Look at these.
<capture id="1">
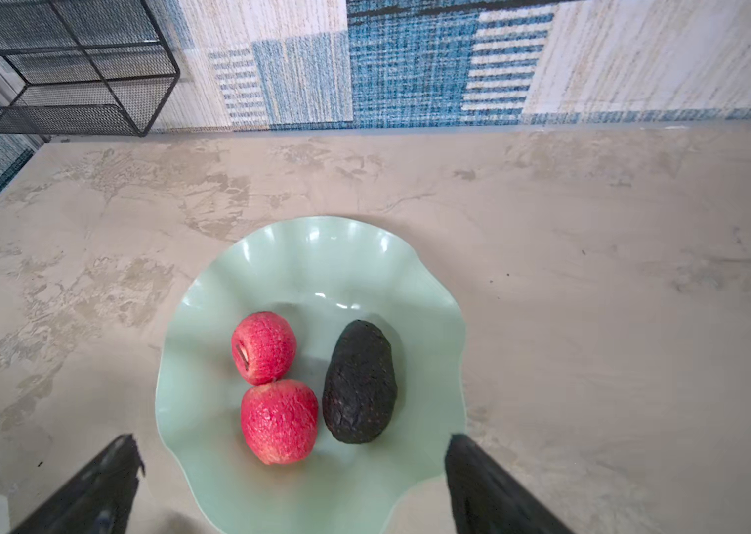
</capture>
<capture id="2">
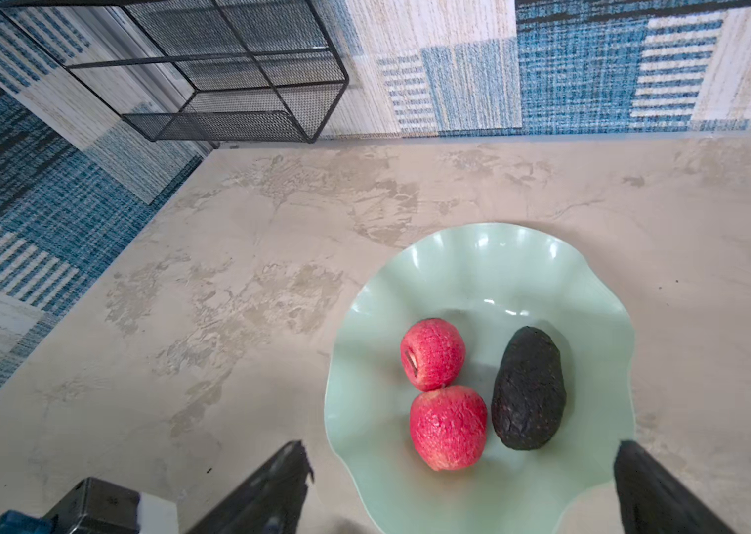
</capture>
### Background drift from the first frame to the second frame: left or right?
Right

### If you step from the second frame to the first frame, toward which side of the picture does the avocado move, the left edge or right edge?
Left edge

